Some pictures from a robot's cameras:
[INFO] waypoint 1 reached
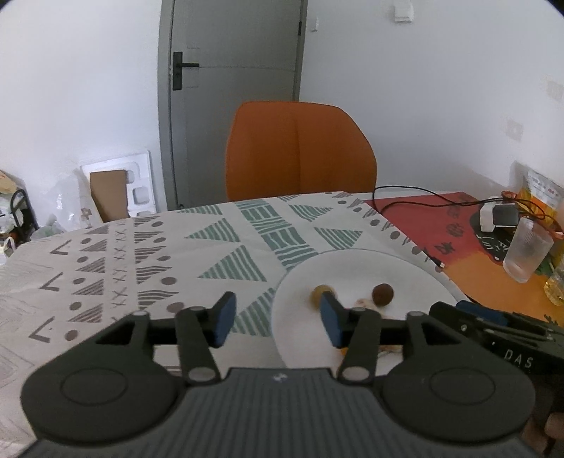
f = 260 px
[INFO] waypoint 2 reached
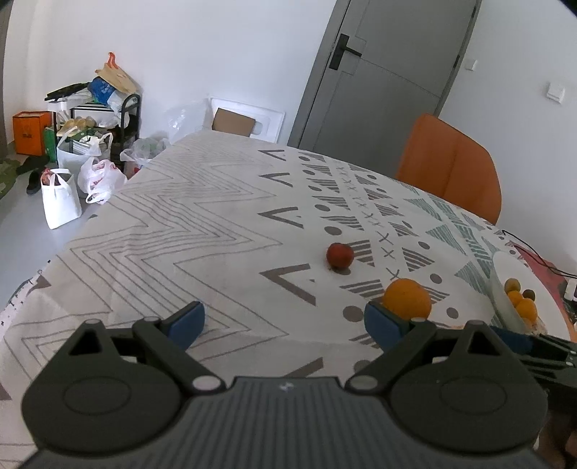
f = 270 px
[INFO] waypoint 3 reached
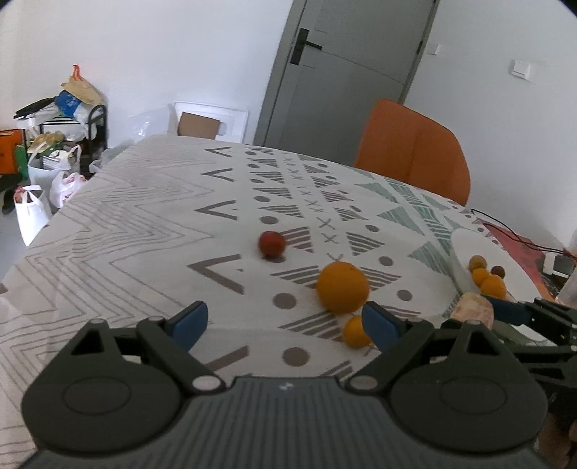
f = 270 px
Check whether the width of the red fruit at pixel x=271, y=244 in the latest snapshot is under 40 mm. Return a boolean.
True
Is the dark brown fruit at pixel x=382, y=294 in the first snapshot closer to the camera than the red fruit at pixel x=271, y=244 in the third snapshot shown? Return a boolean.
False
